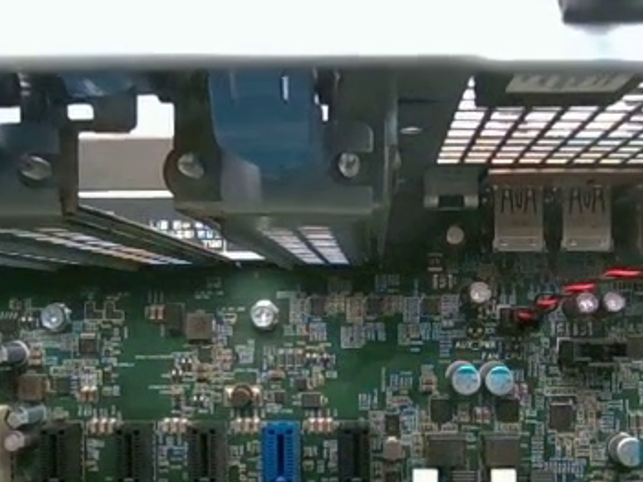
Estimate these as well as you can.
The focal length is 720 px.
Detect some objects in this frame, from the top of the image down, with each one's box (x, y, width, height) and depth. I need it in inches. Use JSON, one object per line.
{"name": "blue plastic latch", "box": [209, 70, 113, 108], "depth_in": 3.2}
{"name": "cylindrical capacitor", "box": [445, 361, 37, 35], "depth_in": 7.8}
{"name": "cylindrical capacitor", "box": [480, 361, 37, 37], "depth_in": 7.7}
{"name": "cylindrical capacitor", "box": [606, 433, 35, 36], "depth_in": 7.8}

